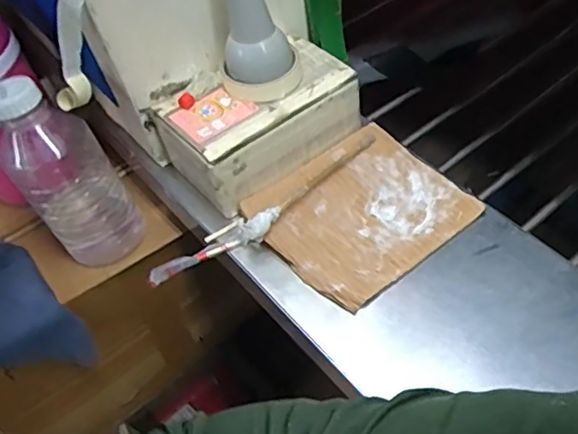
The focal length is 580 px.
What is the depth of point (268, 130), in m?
0.592
